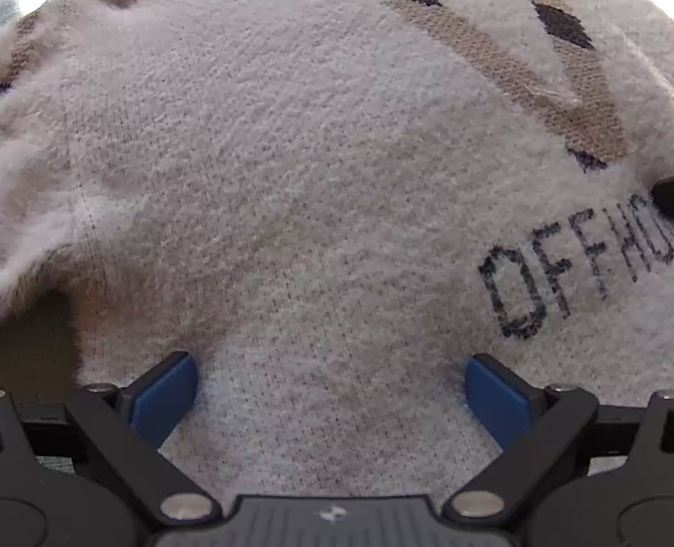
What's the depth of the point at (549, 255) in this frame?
Around 166 millimetres.
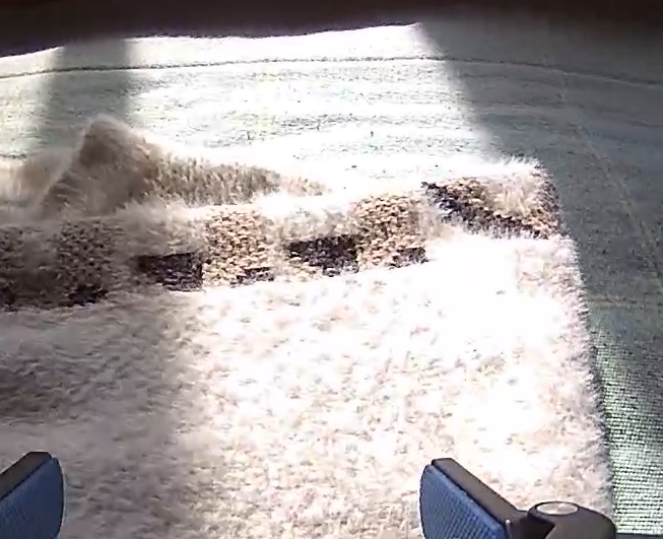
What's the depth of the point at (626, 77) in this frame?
Around 410 millimetres.
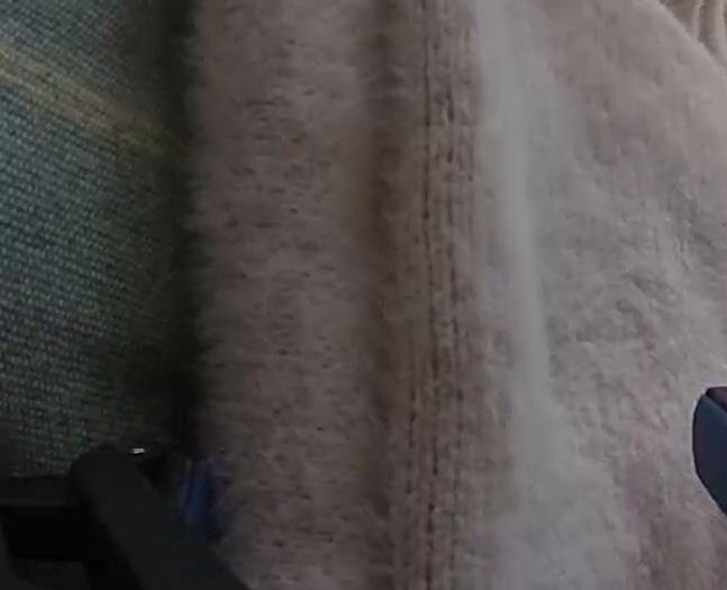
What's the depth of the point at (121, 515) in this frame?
Around 85 millimetres.
